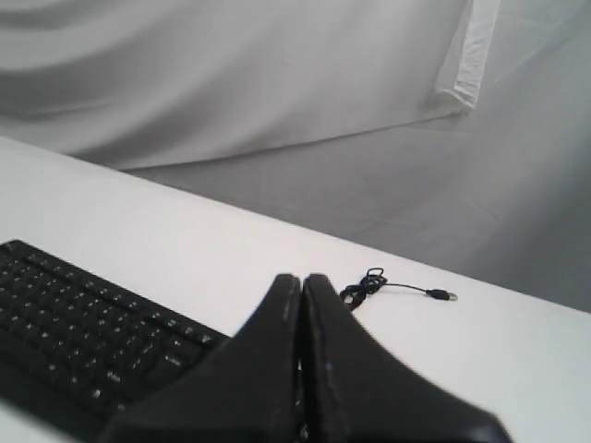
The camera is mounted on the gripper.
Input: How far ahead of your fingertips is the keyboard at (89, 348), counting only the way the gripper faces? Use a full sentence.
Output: The approach depth from the fingertips to the keyboard at (89, 348) is about 0.22 m.
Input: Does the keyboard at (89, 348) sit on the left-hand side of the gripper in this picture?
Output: Yes
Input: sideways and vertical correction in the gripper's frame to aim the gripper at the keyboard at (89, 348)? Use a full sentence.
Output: Aligning the claw with the keyboard at (89, 348) in the gripper frame takes 0.17 m to the left and 0.18 m down.
